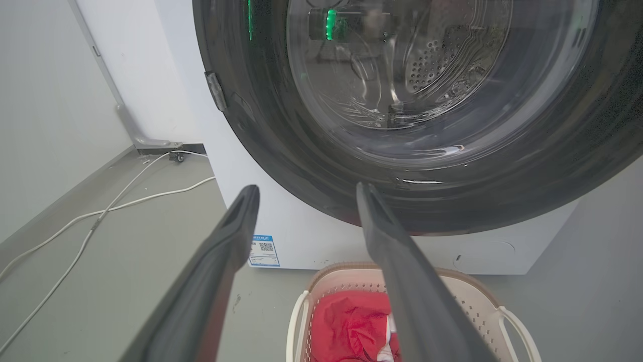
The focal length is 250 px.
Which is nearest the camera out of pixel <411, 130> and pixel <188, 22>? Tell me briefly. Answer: Pixel <188, 22> is closer.
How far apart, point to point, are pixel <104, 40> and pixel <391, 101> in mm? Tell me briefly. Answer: It comes to 1095 millimetres.
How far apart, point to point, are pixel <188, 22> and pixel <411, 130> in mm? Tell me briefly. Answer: Looks like 332 millimetres.
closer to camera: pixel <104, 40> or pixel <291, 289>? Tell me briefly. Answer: Pixel <291, 289>, I think.
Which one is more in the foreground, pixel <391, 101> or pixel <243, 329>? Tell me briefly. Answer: The closer one is pixel <391, 101>.
